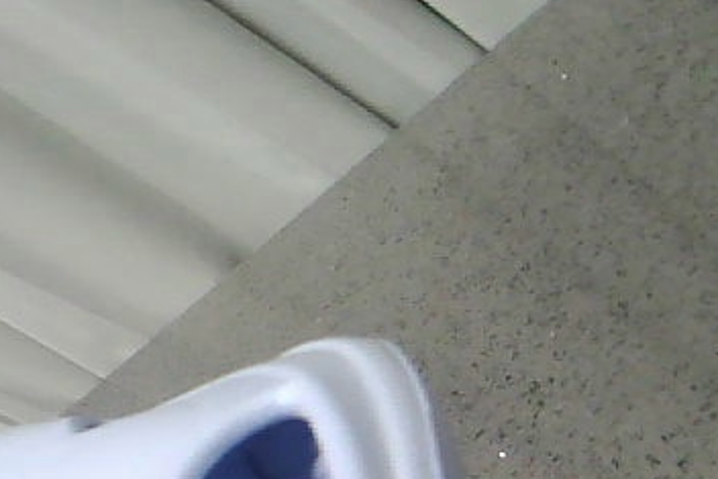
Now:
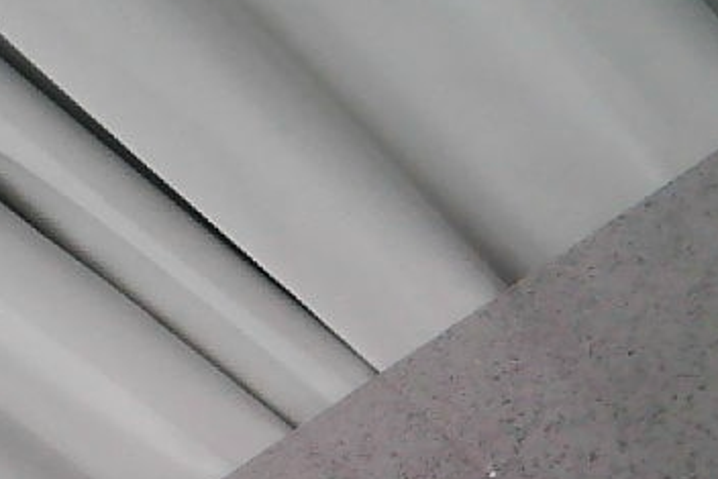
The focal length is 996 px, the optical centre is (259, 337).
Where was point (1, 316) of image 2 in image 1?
[72, 38]
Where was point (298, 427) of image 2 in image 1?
[401, 124]
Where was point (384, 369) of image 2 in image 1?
[494, 45]
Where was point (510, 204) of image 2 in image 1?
out of view
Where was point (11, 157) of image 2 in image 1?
out of view
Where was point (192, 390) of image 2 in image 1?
[284, 97]
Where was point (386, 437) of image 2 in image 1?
[501, 115]
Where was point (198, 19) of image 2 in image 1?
out of view
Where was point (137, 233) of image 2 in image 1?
out of view
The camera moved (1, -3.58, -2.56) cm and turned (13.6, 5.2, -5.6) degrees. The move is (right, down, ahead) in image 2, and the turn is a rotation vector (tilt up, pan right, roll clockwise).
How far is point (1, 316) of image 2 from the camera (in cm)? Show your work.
Same point in image 1: (72, 38)
Lens distortion: small
Corrected for the turn = (72, 38) rotated by (-13.6, -5.2, 5.6) degrees = (5, 259)
Disparity in y = 259 − 316 = -57 px
Pixels from centre = 259 − 337 = -78 px
Depth = (focal length × move down − pixels from centre × move ahead) / disparity = (996 × (-3.58) − (-78) × (-2.56)) / (-57) = (-3565.68 − 199.68) / (-57) = -3765.36 / (-57) = 66.1 cm
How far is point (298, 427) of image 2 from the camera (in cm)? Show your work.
Same point in image 1: (401, 124)
Lens distortion: small
Corrected for the turn = (401, 124) rotated by (-13.6, -5.2, 5.6) degrees = (316, 374)
Disparity in y = 374 − 427 = -53 px
Pixels from centre = 374 − 337 = 37 px
Depth = (focal length × move down − pixels from centre × move ahead) / disparity = (996 × (-3.58) − 37 × (-2.56)) / (-53) = (-3565.68 − (-94.72)) / (-53) = -3470.96 / (-53) = 65.5 cm
